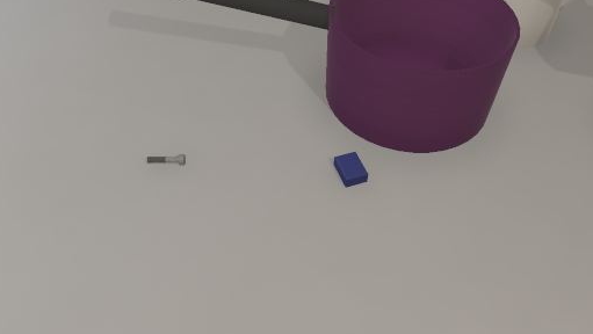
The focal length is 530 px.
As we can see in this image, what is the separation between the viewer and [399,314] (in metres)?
0.376

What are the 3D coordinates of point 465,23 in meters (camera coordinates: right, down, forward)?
(0.176, -0.147, 0.526)

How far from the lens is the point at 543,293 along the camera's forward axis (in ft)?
1.267

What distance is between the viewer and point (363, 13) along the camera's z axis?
537 millimetres

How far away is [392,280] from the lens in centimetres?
39.3

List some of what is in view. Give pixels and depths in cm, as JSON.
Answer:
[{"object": "pot", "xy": [395, 31], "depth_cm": 56.7}, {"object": "block", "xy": [351, 169], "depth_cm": 44.6}]

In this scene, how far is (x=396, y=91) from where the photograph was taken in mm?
426

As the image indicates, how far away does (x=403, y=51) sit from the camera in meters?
0.570

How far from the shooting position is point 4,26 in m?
0.594

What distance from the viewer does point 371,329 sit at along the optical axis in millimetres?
369

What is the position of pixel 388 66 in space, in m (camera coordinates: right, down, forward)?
(0.074, -0.080, 0.412)
